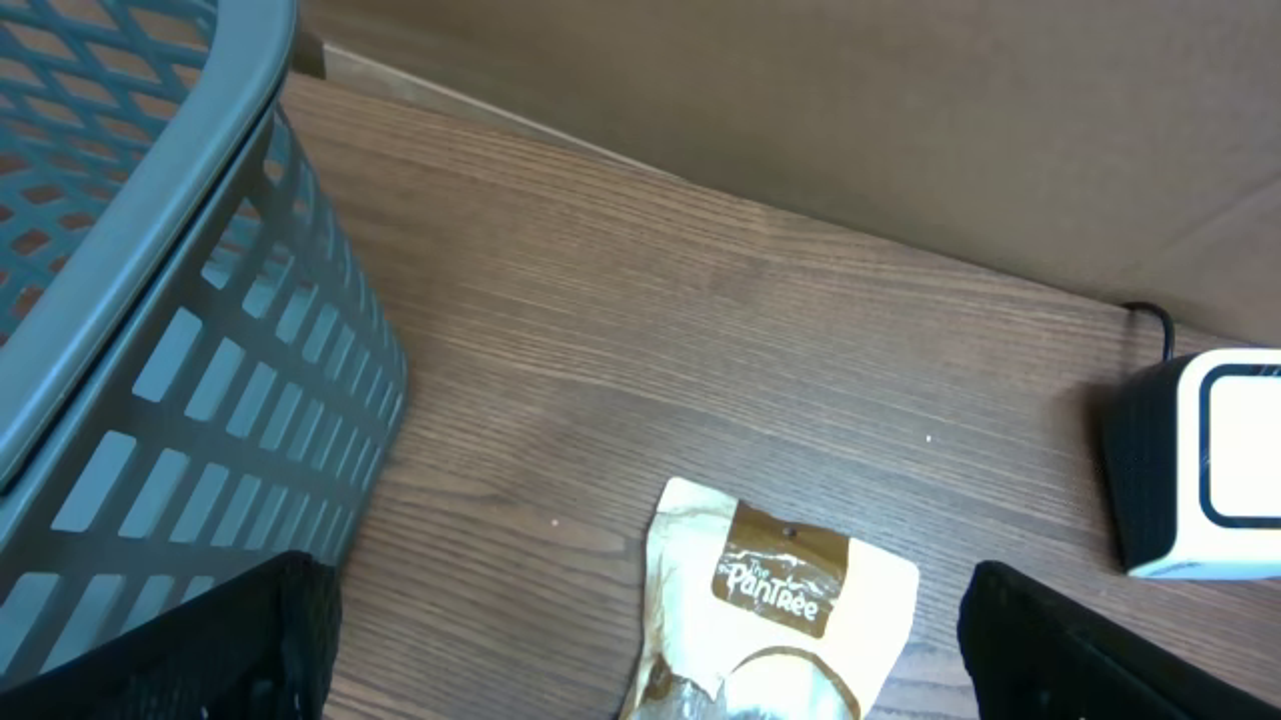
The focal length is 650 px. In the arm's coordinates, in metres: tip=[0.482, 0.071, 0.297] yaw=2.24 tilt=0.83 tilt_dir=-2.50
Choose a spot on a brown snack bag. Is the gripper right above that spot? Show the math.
Brown snack bag: pixel (781, 601)
Spot straight below the gripper: (622, 612)
Offset right in the image: about 0.088 m
Offset up in the image: about 0.007 m
Image right, in the arm's axes = (cos(yaw), sin(yaw)) = (cos(2.24), sin(2.24)) = (-0.620, 0.784)
Image up, in the arm's axes = (-sin(yaw), cos(yaw)) = (-0.784, -0.620)
Move = offset right * image right + offset up * image up = 0.088 * (-0.620, 0.784) + 0.007 * (-0.784, -0.620) = (-0.060, 0.065) m
Goal = tip + move = (0.482, 0.071) + (-0.060, 0.065) = (0.422, 0.136) m
Distance to move = sqrt((-0.060)^2 + 0.065^2) = 0.088 m
Lined up (within 0.02 m)? 0.088 >= 0.02, so no
